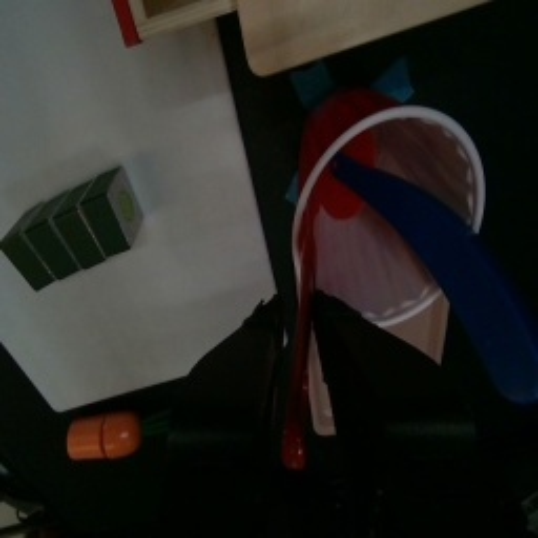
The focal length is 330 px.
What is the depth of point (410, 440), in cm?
6.9
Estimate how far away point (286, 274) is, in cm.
31.2
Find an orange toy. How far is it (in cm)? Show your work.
Position in the image: (101, 436)
Opposite edges: (68, 436), (139, 436)
Span in the image = 139 - 68 = 71 px
True span ≈ 8.0 cm
Depth = focal length * true span / span in the image = 330 * 8.0 / 71 = 37.2 cm
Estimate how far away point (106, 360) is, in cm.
34.3
